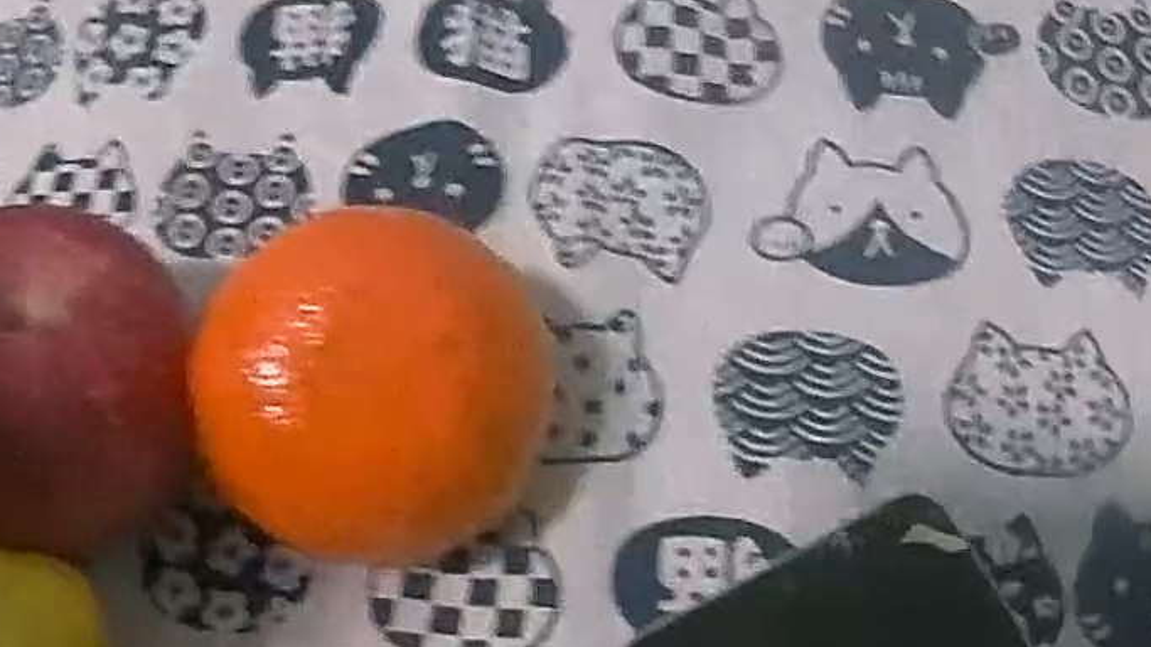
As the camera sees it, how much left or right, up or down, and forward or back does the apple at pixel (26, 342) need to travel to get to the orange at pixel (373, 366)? right: 6.4 centimeters, then down: 0.5 centimeters, then forward: 0.3 centimeters
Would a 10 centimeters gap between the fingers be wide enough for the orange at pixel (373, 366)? yes
